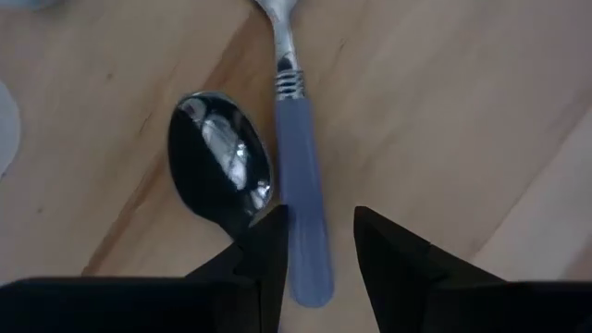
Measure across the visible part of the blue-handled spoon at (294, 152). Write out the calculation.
True span ≈ 1.4 cm
Edge pixels: (278, 154), (316, 150)
Apparent span = sqrt((316 - 278)^2 + (154 - 150)^2) = 38 px
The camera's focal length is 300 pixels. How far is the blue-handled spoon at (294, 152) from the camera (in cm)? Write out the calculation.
Distance = focal length * true span / apparent span = 300 * 1.4 / 38 = 11.1 cm
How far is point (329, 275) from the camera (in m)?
0.12
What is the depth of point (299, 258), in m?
0.11
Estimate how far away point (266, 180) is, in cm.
10.2
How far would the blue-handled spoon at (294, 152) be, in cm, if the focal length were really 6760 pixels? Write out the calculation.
Distance = focal length * true span / apparent span = 6760 * 1.4 / 38 = 249.1 cm
